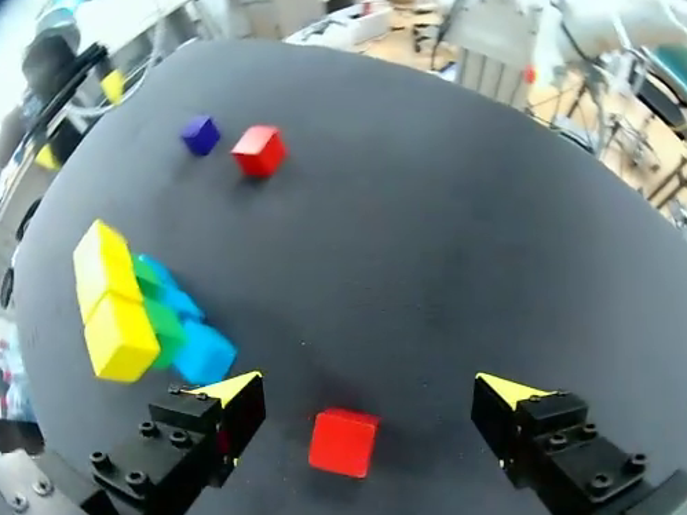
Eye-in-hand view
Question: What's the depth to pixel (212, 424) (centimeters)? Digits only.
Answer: 6.4

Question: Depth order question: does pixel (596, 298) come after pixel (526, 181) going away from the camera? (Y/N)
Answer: N

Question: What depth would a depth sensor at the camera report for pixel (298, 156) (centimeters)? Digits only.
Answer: 24.3

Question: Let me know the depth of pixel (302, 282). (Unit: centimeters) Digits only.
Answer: 19.3

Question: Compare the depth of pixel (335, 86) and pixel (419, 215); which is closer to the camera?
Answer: pixel (419, 215)

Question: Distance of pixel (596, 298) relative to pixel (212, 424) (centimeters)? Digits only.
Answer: 23.8

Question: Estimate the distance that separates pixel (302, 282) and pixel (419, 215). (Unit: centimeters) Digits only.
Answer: 9.4

